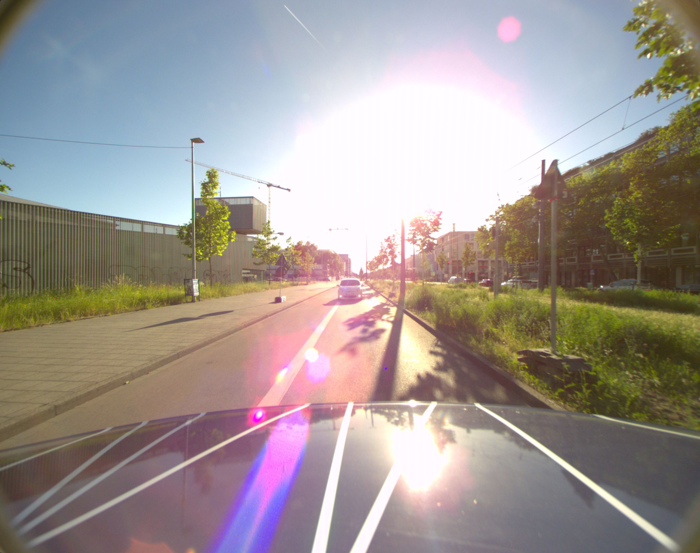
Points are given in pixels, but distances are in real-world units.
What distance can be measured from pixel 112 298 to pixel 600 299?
22.6m

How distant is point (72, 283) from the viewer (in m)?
15.0

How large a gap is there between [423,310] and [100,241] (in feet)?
69.2

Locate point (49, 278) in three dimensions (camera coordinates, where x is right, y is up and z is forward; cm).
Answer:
(-1707, 6, 1391)

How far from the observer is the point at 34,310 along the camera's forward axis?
7.99 metres

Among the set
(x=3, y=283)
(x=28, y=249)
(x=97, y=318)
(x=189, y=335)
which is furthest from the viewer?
(x=28, y=249)

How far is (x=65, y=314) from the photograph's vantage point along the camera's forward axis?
799 cm

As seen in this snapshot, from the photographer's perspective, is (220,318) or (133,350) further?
(220,318)

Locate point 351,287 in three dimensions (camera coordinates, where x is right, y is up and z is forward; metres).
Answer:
(-0.01, -0.56, 17.44)

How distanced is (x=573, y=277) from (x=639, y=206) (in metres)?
42.8

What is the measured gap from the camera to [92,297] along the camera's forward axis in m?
10.3

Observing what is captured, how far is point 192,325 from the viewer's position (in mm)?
8171

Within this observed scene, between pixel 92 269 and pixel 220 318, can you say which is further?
pixel 92 269

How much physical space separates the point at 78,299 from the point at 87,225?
9.36m

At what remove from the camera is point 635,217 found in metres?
12.3

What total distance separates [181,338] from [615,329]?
9766mm

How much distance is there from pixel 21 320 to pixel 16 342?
6.39 ft

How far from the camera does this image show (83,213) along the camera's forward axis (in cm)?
1546

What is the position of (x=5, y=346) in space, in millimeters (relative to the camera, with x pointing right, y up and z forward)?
(-7795, -1516, 5541)

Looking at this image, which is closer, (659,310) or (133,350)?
(133,350)

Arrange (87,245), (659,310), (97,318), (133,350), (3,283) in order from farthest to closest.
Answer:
(87,245)
(3,283)
(659,310)
(97,318)
(133,350)

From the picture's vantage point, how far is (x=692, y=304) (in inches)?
376

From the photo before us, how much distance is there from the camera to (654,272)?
116 ft
